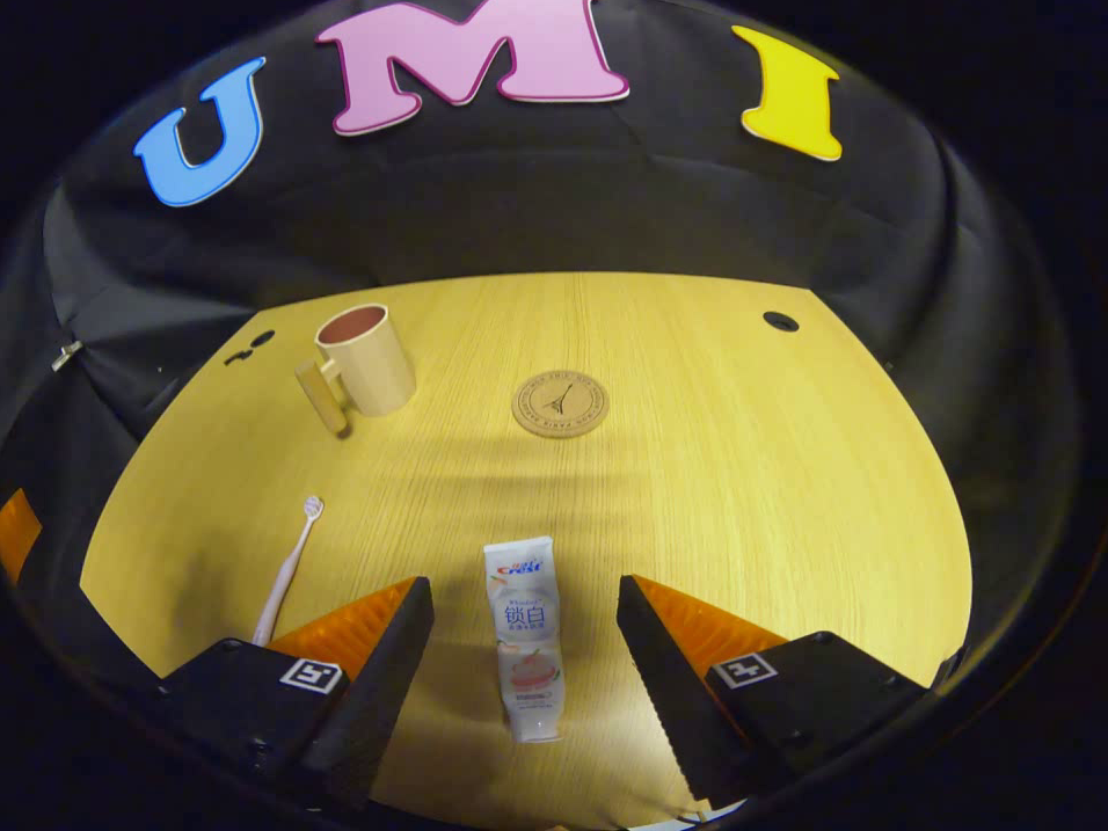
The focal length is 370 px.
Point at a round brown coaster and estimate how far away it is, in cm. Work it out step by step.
Location: (560, 402)
Edges: (511, 404), (606, 404)
Apparent size = 606 - 511 = 95 px
Physical size ≈ 9.3 cm
Depth = focal length × physical size / apparent size = 370 × 9.3 / 95 = 36.2 cm
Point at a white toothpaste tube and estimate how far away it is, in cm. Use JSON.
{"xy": [525, 640], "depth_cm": 20.0}
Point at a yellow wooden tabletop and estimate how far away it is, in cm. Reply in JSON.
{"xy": [760, 483], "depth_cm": 26.3}
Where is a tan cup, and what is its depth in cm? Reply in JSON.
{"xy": [364, 359], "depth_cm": 33.3}
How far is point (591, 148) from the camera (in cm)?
33.9
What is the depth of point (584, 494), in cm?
28.7
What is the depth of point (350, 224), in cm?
46.1
